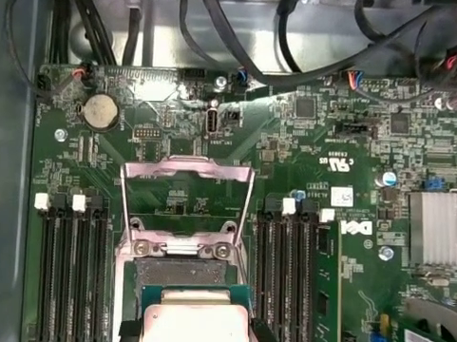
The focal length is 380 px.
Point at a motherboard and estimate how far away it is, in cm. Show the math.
Pixel: (305, 176)
Edge pixels: (28, 220), (446, 228)
Apparent size = √((446 − 28)² + (228 − 220)²) = 418 px
Physical size ≈ 23.9 cm
Depth = focal length × physical size ÷ apparent size = 380 × 23.9 ÷ 418 = 21.7 cm
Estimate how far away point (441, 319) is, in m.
0.170
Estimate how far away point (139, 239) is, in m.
0.212
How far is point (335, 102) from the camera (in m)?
0.228
